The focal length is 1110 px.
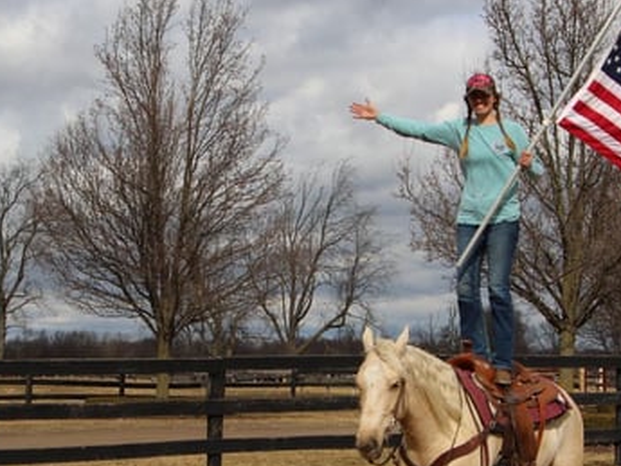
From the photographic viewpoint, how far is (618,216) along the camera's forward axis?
65.3 feet

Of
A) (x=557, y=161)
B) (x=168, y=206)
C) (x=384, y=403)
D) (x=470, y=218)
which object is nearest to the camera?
(x=384, y=403)

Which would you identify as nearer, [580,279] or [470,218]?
[470,218]

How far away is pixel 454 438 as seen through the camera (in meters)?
6.04

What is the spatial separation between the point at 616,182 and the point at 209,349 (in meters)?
28.3

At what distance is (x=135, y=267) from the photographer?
2706 centimetres

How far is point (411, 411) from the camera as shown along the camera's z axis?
5.90 meters

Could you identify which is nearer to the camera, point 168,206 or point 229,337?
point 168,206

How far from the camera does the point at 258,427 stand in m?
24.7

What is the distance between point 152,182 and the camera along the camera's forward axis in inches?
1031

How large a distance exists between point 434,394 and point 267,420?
22.1m

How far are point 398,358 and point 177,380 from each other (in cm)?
3477

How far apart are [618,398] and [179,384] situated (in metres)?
24.0

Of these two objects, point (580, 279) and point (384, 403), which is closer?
point (384, 403)

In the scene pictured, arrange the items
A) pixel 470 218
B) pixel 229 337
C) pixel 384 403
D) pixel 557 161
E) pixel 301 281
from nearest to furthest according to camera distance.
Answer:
pixel 384 403 → pixel 470 218 → pixel 557 161 → pixel 229 337 → pixel 301 281

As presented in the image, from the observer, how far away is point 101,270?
2784 centimetres

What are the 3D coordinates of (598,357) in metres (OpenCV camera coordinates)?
(3.57, 1.55, 13.75)

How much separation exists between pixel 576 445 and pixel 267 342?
4855cm

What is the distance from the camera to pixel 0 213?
65915 millimetres

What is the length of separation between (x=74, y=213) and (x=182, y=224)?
2.90 metres

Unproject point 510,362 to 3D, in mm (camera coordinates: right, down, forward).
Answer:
(1307, 850, 7237)

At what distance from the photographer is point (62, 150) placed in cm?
2832

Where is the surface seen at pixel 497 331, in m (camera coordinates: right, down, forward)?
(1.24, 0.66, 7.34)
